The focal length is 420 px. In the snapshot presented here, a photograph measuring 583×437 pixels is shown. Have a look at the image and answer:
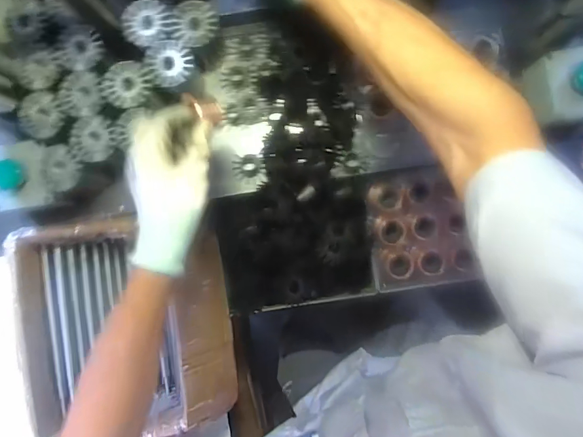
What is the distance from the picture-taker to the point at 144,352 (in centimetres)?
38.5

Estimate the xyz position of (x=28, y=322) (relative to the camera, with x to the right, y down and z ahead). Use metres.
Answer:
(-0.350, 0.138, 0.564)

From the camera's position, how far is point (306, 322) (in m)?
1.204

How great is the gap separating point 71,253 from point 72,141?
0.610 feet

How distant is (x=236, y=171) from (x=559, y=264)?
1.303 ft

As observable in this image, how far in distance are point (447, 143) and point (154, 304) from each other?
28.9 centimetres

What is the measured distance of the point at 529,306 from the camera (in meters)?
0.251

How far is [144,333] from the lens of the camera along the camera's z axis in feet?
1.256

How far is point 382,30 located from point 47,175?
1.322 ft

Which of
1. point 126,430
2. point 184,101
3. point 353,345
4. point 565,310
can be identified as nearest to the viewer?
point 565,310

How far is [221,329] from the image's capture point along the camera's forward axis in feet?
1.934

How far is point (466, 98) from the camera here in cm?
31.6

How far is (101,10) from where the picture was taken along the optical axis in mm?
452

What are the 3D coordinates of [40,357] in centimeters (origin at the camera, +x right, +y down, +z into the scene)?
(-34.0, 18.8, 57.5)

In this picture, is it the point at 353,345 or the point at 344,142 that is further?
the point at 353,345

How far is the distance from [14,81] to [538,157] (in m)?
0.534

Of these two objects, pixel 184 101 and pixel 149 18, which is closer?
pixel 184 101

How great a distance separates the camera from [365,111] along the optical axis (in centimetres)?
54.5

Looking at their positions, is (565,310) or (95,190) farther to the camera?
(95,190)

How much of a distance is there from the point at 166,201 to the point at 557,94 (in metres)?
0.453

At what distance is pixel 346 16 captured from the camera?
0.368 m

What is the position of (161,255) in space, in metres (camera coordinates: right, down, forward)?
(-0.119, 0.034, 0.388)

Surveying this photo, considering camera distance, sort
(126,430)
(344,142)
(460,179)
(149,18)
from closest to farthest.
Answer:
1. (460,179)
2. (126,430)
3. (149,18)
4. (344,142)
